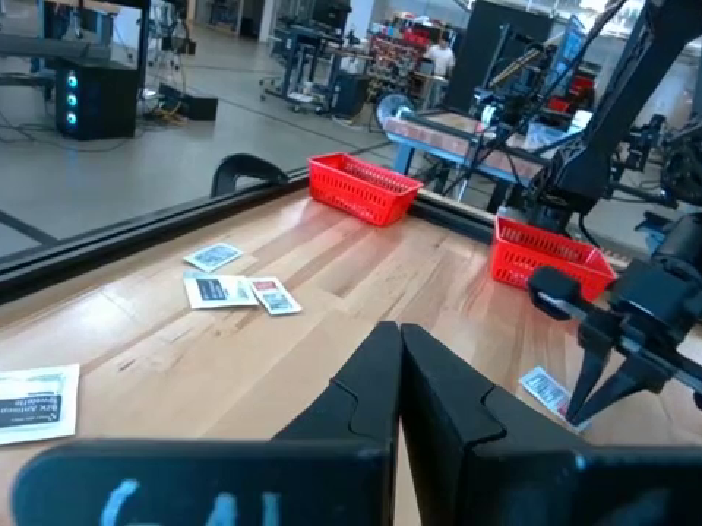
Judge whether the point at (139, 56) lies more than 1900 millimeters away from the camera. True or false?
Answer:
true
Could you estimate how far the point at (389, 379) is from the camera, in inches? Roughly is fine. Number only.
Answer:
3
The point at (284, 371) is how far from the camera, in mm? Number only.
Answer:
343
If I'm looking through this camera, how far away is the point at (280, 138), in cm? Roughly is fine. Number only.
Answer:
377
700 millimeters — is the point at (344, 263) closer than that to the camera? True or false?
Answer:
true
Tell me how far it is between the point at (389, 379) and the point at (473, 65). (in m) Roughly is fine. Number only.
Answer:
2.40
